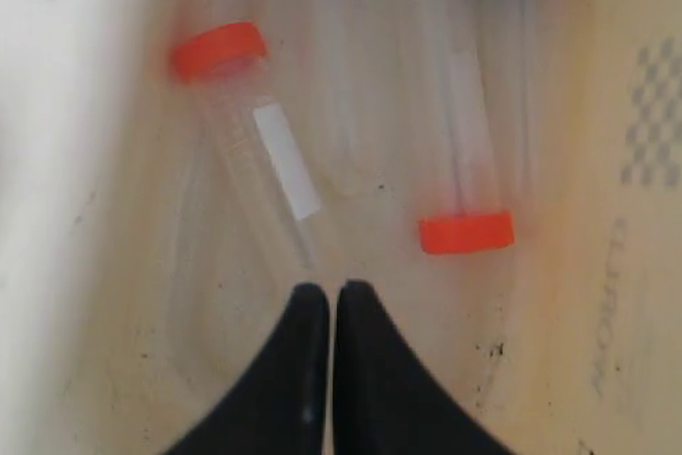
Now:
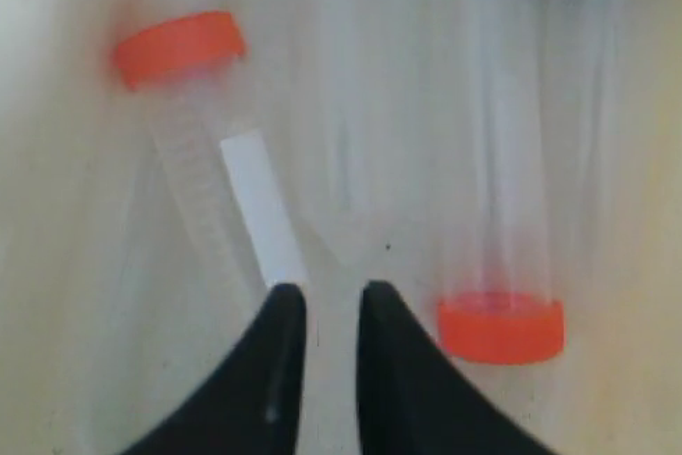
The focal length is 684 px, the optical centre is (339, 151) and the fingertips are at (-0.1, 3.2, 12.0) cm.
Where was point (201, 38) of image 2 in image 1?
[234, 41]
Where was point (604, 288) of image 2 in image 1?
[542, 200]
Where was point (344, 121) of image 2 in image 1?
[341, 98]
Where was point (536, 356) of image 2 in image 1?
[491, 243]
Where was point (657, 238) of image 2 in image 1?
[576, 160]
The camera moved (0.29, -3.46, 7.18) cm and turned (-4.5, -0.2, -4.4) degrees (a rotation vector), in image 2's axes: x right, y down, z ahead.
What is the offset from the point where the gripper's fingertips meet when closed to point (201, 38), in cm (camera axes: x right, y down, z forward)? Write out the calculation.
Same point in image 1: (234, 41)
Lens distortion: small
With the camera's turn undone = (234, 41) rotated by (4.5, 0.2, 4.4) degrees = (246, -23)
Parallax in y = -23 - 38 = -61 px
Pixels from centre = -23 - 151 = -174 px
Depth = (focal length × move down - pixels from centre × move ahead) / parallax = (684 × (-3.46) - (-174) × 7.18) / (-61) = (-2366.64 - (-1249.32)) / (-61) = -1117.32 / (-61) = 18.3 cm
Right of the camera = (x - centre x) × depth / focal length = (201 - 339) × 18.3 / 684 = -3.7 cm
Down from the camera = (y - centre y) × depth / focal length = (38 - 151) × 18.3 / 684 = -3.0 cm
From the fingertips = (right, down, depth) - fingertips = (-3.7, -3.0, 18.3) - (-0.1, 3.2, 12.0) = (-3.6, -6.2, 6.3) cm
If I closed now, would that point be between the fingertips? no
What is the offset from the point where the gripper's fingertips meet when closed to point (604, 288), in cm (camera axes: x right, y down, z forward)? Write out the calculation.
Same point in image 1: (542, 200)
Lens distortion: small
With the camera's turn undone = (542, 200) rotated by (4.5, 0.2, 4.4) degrees = (542, 162)
Parallax in y = 162 - 288 = -126 px
Pixels from centre = 162 - 151 = 11 px
Depth = (focal length × move down - pixels from centre × move ahead) / parallax = (684 × (-3.46) - 11 × 7.18) / (-126) = (-2366.64 - 78.98) / (-126) = -2445.62 / (-126) = 19.4 cm
Right of the camera = (x - centre x) × depth / focal length = (604 - 339) × 19.4 / 684 = 7.5 cm
Down from the camera = (y - centre y) × depth / focal length = (288 - 151) × 19.4 / 684 = 3.9 cm
From the fingertips = (right, down, depth) - fingertips = (7.5, 3.9, 19.4) - (-0.1, 3.2, 12.0) = (7.6, 0.7, 7.4) cm
If I closed now, would that point be between the fingertips? no
